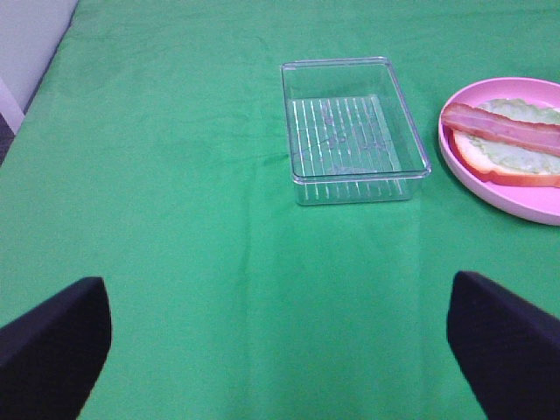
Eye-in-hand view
Lateral offset direction of the bread slice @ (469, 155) relative to the TCP: left or right?
Options: left | right
=> right
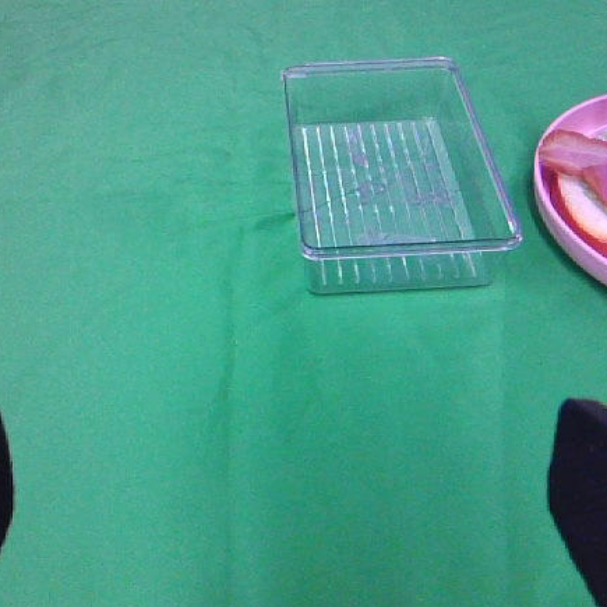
Lateral offset direction of the bread slice relative to the TCP: left or right?
Options: left | right
=> right
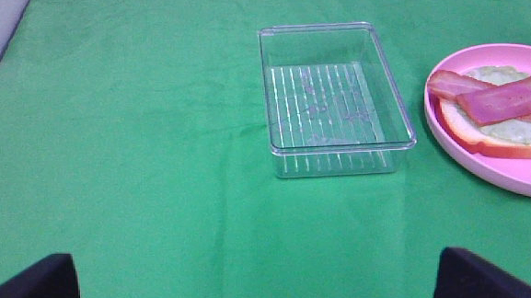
Lateral offset direction of the bread slice relative to the TCP: left or right?
Options: right | left
=> right
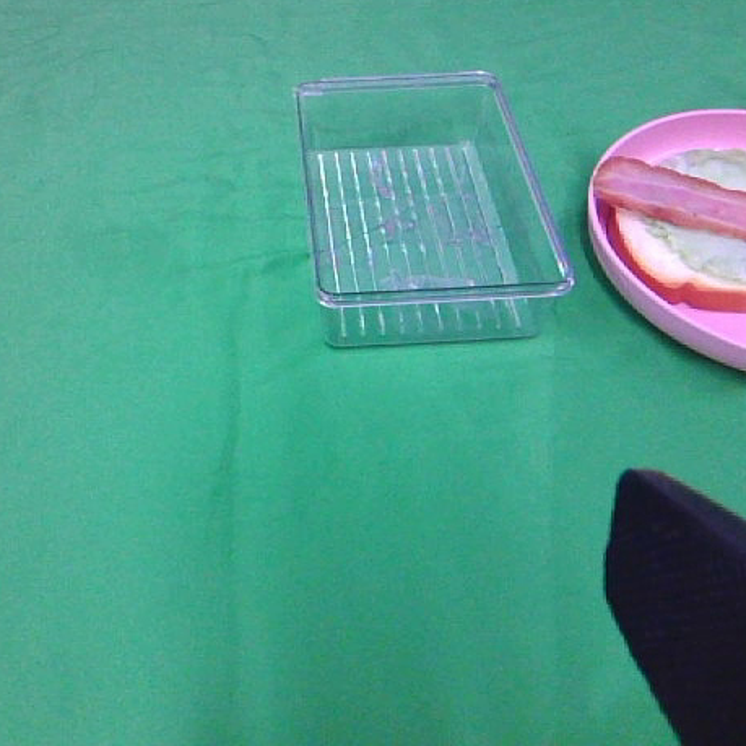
Lateral offset direction of the bread slice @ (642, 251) relative to the TCP: left or right?
Options: left | right
=> right
